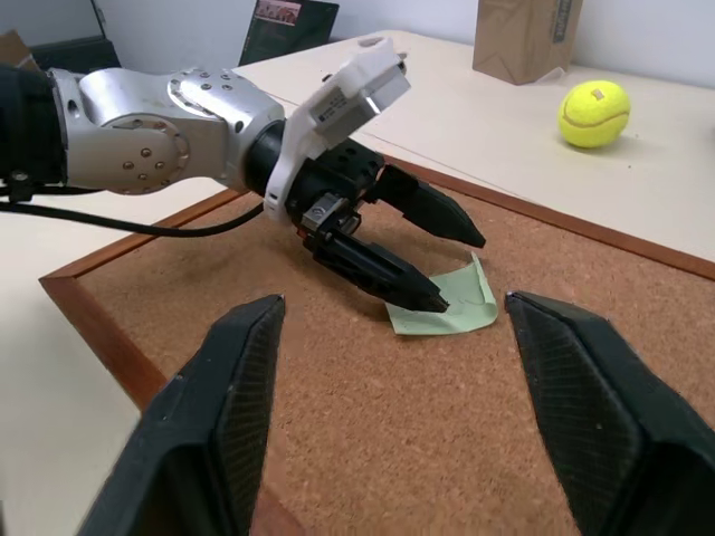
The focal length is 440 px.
### For this image, determine the depth of point column 554, row 231. Tell me briefly.
Point column 554, row 231 sits about 12.3 in away.

### Camera distance of point column 254, row 170? Tell me briefly.
Point column 254, row 170 sits about 10.2 in away.

### In this picture, how far from the camera is point column 400, row 420? Tell me briefly.
Maybe 8.0 in.

